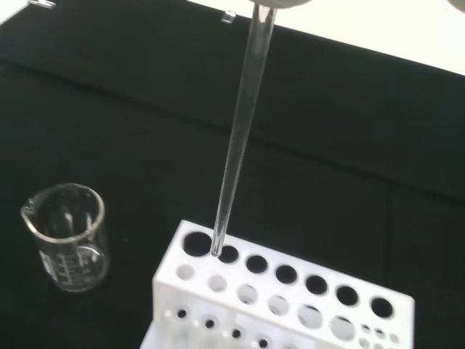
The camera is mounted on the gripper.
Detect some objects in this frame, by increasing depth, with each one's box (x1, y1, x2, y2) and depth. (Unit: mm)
1. white test tube rack: [141, 221, 414, 349]; 399 mm
2. small clear glass object: [20, 183, 110, 292]; 465 mm
3. small clear glass object: [221, 10, 236, 24]; 902 mm

